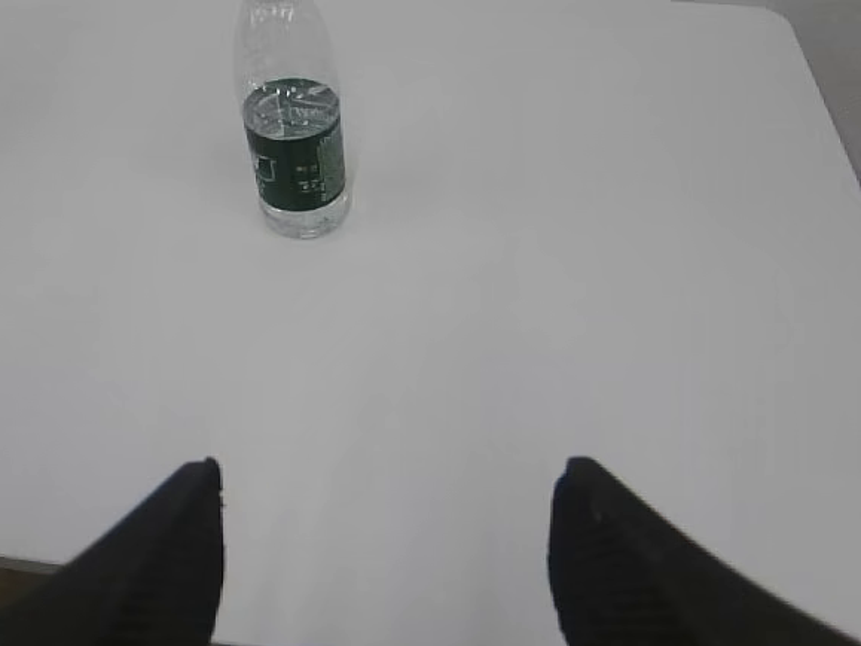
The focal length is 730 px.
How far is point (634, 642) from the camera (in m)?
0.09
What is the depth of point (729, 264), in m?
0.46
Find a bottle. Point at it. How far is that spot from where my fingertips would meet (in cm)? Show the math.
Where the fingertips would meet: pixel (381, 483), depth ≈ 12.1 cm
Bottle: pixel (293, 122), depth ≈ 39.5 cm
Forward = object depth - fingertip depth = 39.5 - 12.1 = 27.4 cm
Right of the fingertips ≈ -5.0 cm
Down from the fingertips ≈ -13.8 cm
Distance = √(forward² + right² + down²) = √(27.4² + (-5.0)² + (-13.8)²) = 31.1 cm
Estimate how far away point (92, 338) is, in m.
0.41
